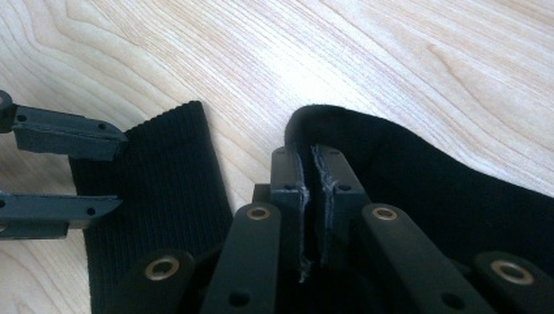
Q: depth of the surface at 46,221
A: Measured from the camera, the surface at 46,221 is 0.104 metres away.
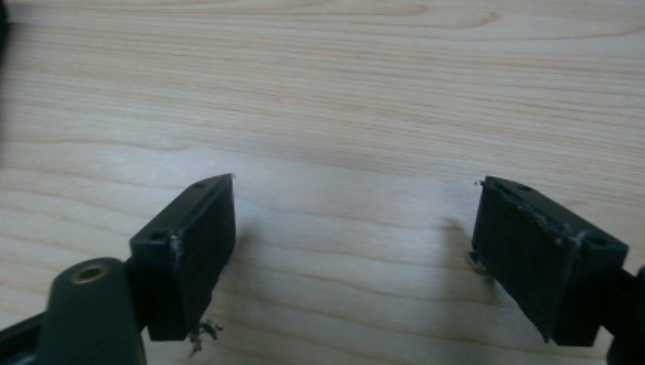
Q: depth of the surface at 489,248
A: Measured from the camera, the surface at 489,248 is 0.083 metres away.
